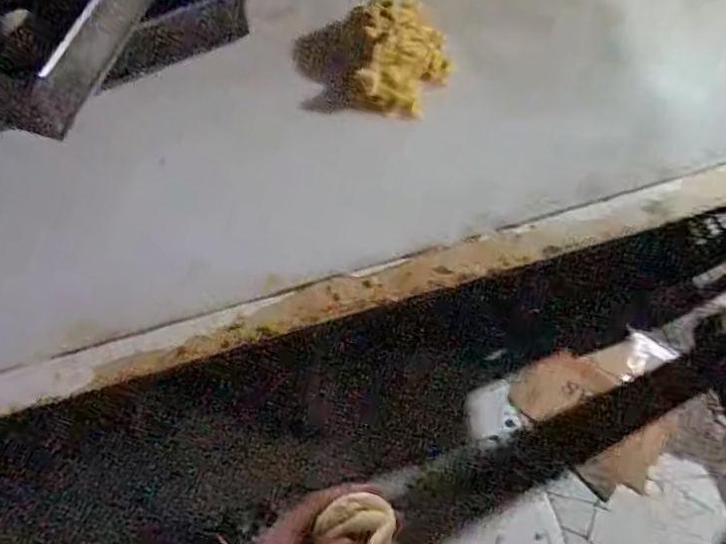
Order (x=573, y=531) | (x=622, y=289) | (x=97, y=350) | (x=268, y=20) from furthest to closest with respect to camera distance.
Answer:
(x=622, y=289), (x=573, y=531), (x=268, y=20), (x=97, y=350)

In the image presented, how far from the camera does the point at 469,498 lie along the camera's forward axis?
4.200 ft

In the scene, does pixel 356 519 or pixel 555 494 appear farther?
pixel 555 494

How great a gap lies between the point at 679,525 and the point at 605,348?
0.42 meters

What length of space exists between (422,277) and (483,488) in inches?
35.87

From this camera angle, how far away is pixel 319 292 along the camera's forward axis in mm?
524

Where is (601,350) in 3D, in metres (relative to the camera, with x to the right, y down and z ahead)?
(0.590, 0.194, 1.421)

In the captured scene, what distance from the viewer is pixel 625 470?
4.306ft

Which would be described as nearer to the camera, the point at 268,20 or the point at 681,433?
the point at 268,20

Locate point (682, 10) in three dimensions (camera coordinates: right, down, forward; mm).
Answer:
(410, -335, 735)

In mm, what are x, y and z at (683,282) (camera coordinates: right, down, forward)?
(770, 26, 1377)

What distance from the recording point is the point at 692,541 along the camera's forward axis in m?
1.27

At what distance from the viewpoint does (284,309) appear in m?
0.51

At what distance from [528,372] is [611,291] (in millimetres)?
288

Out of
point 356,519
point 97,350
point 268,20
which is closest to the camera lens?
point 356,519

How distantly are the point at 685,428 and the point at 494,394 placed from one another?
1.466 ft

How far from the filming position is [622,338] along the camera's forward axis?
56.58 inches

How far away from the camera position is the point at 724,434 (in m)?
1.34

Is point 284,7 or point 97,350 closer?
point 97,350

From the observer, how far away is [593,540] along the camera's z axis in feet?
4.10

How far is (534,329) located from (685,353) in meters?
0.38

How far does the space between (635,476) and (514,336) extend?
0.41 meters

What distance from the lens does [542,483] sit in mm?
1306
